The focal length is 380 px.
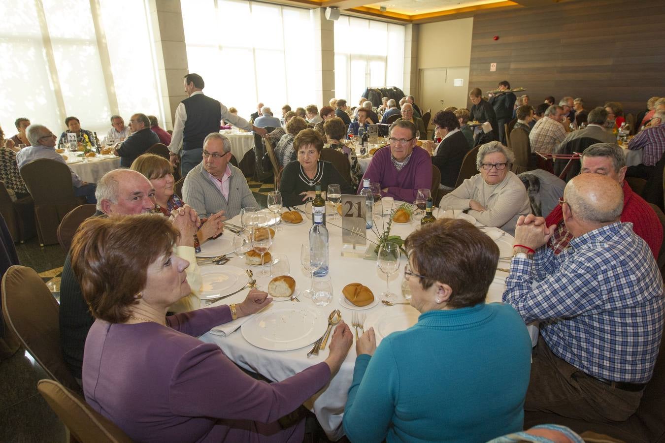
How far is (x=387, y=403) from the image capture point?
103 centimetres

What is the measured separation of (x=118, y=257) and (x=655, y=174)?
5476 millimetres

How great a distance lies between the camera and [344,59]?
13.4 m

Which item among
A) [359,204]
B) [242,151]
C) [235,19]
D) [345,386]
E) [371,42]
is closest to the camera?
[345,386]

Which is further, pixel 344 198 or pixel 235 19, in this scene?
pixel 235 19

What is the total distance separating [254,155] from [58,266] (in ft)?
13.9

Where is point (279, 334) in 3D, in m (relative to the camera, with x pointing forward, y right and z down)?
(1.45, -0.20, 0.43)

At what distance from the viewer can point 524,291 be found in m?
1.53

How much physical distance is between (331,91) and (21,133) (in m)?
8.17

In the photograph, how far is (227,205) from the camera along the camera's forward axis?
3.03 meters

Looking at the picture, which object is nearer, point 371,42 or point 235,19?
point 235,19

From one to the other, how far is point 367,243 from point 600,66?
39.5ft

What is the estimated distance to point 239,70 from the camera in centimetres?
1055

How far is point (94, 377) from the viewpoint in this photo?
1043 millimetres

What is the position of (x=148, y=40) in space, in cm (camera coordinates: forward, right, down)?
(860, -417, -410)

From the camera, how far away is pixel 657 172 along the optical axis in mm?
4352

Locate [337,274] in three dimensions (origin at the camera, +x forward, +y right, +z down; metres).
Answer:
(1.88, 0.02, 0.26)

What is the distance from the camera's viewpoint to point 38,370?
2.60 metres

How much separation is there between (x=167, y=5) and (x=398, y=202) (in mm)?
7886

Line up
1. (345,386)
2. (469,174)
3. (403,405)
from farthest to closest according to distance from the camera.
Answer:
(469,174), (345,386), (403,405)

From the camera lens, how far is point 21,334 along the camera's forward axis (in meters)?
1.35

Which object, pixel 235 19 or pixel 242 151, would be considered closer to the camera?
pixel 242 151

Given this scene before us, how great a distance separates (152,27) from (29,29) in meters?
2.22
